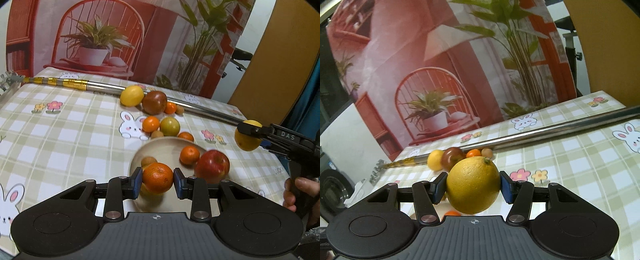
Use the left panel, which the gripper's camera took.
By my estimate, the orange at [158, 178] is 13.2 cm from the camera.
Edge to edge, the yellow lemon at [131, 95] spans 6.2 cm.
Looking through the camera, the dark apple at [154, 102] is about 35.0 cm away.
